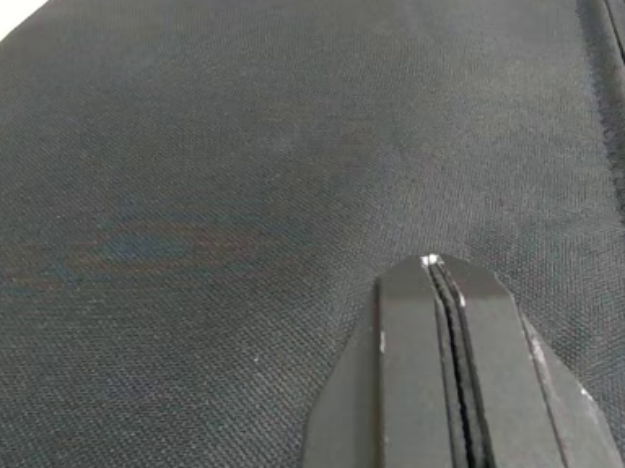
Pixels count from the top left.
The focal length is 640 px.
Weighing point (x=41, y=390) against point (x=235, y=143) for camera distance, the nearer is point (x=41, y=390).
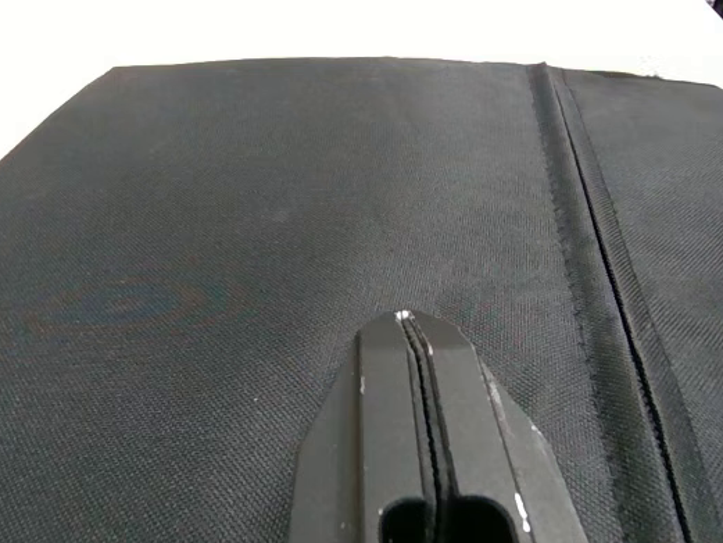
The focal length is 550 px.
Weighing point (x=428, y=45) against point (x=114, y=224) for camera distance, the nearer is point (x=114, y=224).
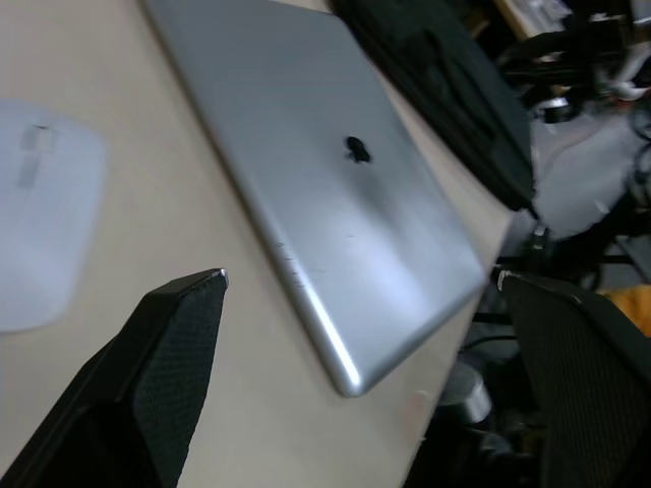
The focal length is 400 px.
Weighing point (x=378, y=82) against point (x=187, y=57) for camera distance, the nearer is point (x=187, y=57).
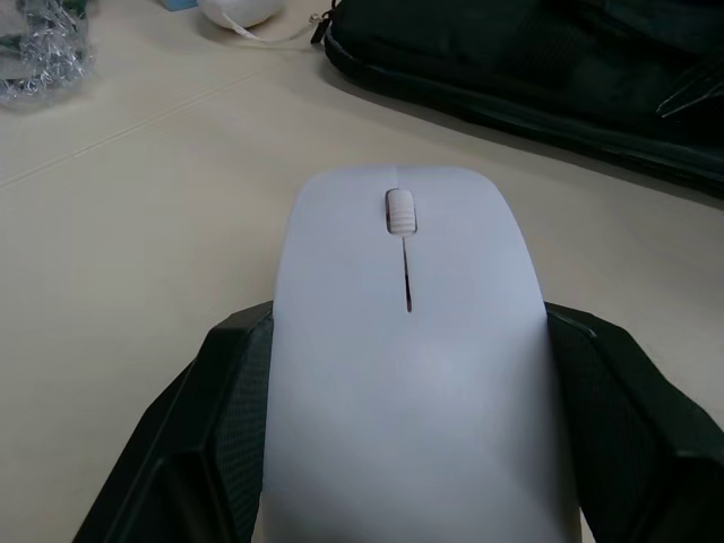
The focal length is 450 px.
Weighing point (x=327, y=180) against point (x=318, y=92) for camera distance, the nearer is point (x=327, y=180).
